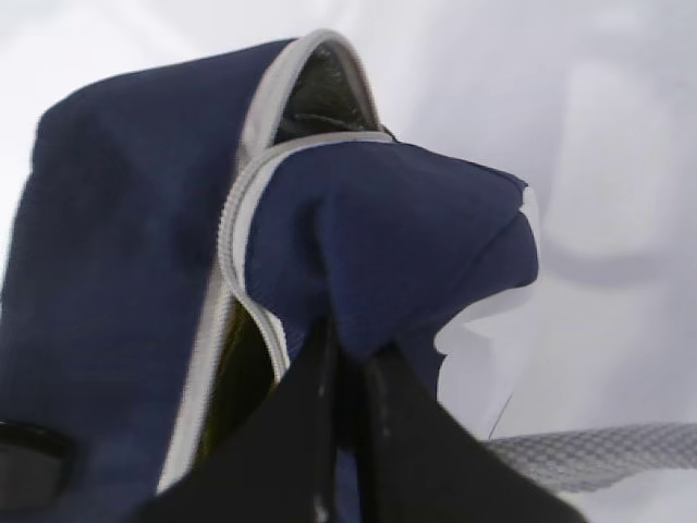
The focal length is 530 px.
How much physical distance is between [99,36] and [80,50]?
0.02 m

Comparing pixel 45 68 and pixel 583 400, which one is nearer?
pixel 583 400

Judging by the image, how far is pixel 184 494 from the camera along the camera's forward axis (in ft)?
0.20

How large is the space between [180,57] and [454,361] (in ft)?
1.09

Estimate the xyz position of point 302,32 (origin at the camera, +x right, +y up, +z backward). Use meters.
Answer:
(-0.039, 0.167, -0.427)

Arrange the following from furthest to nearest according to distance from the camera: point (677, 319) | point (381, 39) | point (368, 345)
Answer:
point (381, 39) → point (677, 319) → point (368, 345)

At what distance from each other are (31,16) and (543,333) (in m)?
0.53

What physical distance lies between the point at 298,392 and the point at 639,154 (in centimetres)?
33.7

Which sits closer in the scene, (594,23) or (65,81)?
(594,23)

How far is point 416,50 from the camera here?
0.40 meters

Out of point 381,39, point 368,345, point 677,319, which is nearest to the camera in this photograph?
point 368,345

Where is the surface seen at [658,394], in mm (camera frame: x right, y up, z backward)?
(186, -93, -327)

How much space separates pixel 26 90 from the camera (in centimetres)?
48.8

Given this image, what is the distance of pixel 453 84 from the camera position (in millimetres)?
388

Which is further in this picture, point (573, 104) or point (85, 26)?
point (85, 26)

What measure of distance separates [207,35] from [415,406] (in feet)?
1.43

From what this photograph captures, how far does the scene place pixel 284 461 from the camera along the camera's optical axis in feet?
0.22

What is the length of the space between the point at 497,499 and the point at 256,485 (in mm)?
27

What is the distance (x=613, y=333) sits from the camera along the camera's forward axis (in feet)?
1.11

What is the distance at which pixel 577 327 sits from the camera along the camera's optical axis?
344mm

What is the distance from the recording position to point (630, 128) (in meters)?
0.35

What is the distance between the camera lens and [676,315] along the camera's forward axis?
1.083 ft

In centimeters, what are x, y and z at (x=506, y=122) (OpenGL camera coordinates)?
(10.9, 8.3, -37.4)
